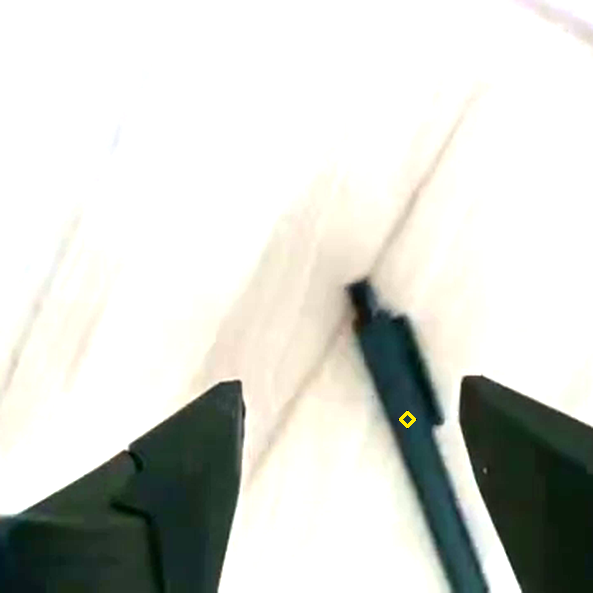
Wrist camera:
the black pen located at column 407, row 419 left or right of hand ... right
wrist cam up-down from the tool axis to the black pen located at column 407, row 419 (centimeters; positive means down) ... 1.9
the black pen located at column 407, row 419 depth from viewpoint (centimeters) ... 13.5
